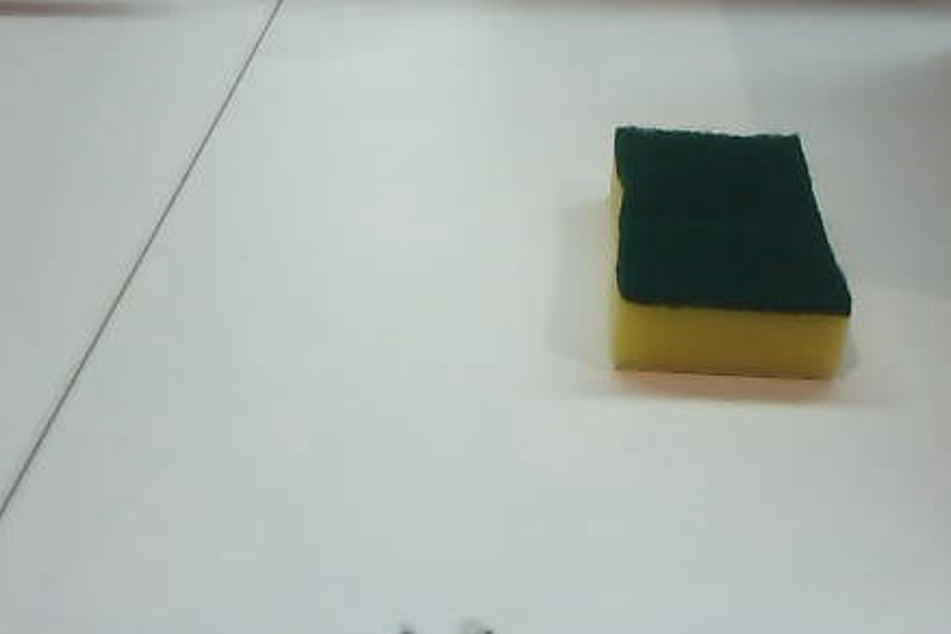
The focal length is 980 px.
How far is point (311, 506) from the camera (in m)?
0.266
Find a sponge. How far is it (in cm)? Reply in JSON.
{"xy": [730, 287], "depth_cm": 29.9}
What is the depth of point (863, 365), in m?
0.314
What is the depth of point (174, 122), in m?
0.435
